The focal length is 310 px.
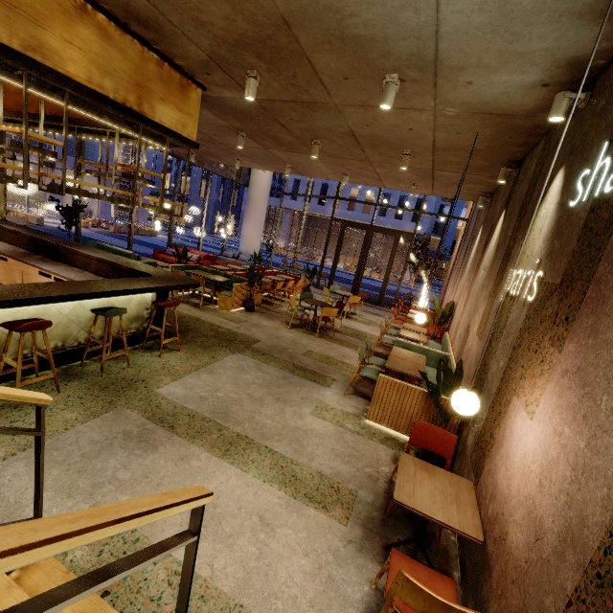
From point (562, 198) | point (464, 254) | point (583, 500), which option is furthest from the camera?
point (464, 254)

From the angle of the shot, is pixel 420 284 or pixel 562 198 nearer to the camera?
pixel 562 198

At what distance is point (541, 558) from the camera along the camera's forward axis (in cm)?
165

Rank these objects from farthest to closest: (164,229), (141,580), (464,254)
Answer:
1. (164,229)
2. (464,254)
3. (141,580)

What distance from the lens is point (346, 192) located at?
126 ft

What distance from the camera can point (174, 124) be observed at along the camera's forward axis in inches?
196

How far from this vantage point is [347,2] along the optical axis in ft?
8.99

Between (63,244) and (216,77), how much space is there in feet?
16.6

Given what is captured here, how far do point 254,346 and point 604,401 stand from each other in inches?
229

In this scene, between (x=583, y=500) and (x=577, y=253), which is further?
(x=577, y=253)

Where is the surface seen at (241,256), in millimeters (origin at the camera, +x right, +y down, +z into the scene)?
(-3527, -2743, 16719)

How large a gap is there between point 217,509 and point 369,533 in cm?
143

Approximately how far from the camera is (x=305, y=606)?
2205mm

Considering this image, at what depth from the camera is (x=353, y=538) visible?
280 cm

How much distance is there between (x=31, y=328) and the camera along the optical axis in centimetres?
341

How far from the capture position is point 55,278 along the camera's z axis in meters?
6.09

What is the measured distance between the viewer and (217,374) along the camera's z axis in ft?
17.0

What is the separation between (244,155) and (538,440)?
10539 millimetres

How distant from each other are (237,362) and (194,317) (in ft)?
8.36

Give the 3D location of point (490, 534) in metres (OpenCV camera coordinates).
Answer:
(1.39, 1.72, 2.31)

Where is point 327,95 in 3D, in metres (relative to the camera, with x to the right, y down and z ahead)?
(0.31, -3.16, 4.59)

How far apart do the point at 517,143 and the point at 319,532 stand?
5935mm

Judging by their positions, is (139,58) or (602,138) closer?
(602,138)
